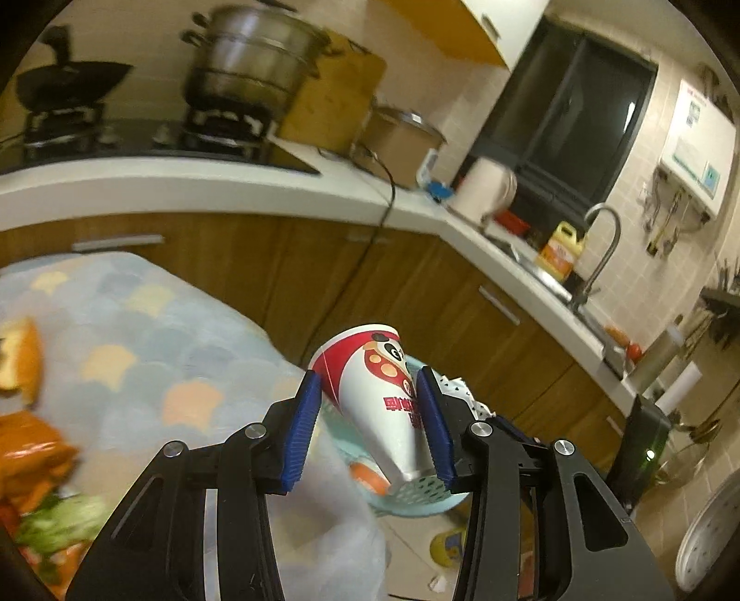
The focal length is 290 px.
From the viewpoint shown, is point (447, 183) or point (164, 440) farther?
point (447, 183)

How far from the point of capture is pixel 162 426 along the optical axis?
164mm

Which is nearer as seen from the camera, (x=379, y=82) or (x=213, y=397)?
(x=213, y=397)

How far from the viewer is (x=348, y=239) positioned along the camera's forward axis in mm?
576

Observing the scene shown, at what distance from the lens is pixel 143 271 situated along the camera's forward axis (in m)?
0.256

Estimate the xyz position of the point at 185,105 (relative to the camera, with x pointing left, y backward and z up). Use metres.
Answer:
(0.539, -0.539, 0.590)

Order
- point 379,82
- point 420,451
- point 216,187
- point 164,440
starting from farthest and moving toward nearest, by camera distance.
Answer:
point 379,82, point 216,187, point 164,440, point 420,451

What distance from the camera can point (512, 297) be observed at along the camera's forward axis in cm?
64.7

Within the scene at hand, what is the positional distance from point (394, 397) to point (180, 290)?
11.10 inches

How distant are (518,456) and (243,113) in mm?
667

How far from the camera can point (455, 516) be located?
33.48 inches

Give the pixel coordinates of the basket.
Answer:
[416,497]

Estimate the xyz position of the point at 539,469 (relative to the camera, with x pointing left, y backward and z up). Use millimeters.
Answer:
(-50, -62, -47)

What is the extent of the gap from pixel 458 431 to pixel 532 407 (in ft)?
2.356

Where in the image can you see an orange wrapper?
(33, 458)

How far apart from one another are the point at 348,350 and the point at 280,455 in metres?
0.057

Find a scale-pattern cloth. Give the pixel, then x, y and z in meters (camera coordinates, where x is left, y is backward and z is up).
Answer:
(139,352), at (0.210, -0.195, -0.041)

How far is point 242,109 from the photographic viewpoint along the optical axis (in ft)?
1.434

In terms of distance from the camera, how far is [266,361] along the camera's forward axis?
26.7 cm

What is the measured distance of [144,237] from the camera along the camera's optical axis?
287mm
